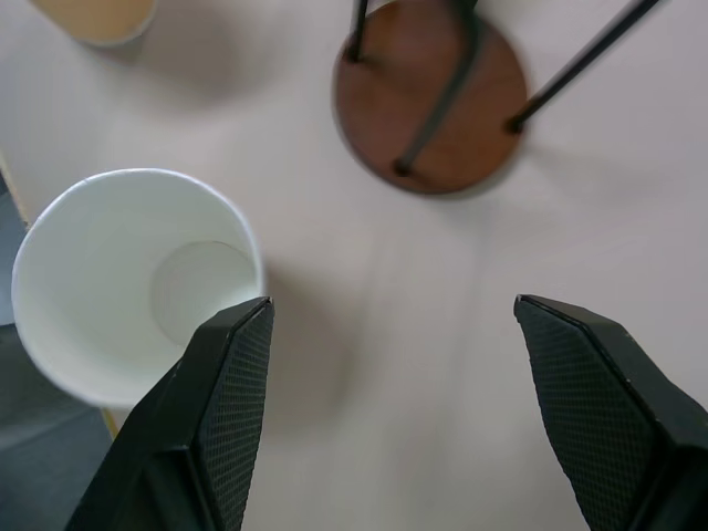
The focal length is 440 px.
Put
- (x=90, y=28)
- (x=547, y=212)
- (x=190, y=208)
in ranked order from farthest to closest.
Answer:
(x=547, y=212)
(x=90, y=28)
(x=190, y=208)

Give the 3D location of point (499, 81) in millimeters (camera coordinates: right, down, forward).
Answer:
(80, -99, 232)

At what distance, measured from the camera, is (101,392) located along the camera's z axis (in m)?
0.138

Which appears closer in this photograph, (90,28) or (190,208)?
(190,208)

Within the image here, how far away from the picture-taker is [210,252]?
0.220 meters

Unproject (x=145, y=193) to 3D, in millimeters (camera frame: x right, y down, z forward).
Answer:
(-69, -25, 147)

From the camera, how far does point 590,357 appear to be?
0.072 m

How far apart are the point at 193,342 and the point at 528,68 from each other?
24.4cm

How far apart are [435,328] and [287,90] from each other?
14.8cm

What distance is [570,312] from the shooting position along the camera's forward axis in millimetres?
85

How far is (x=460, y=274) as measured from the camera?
0.763 ft

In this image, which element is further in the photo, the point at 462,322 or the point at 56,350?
the point at 462,322

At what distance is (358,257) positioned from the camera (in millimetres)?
228

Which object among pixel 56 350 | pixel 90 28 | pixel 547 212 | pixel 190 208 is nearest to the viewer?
pixel 56 350

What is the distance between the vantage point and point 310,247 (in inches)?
8.89

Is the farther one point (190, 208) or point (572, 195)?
point (572, 195)

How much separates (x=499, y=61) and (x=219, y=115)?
0.152 meters

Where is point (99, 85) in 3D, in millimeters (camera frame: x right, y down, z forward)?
(-128, -92, 220)

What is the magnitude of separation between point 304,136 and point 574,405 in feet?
0.621

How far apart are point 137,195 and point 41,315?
4.9cm

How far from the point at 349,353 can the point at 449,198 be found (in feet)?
0.322

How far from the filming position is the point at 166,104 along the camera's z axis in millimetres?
223

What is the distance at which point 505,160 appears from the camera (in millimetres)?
229
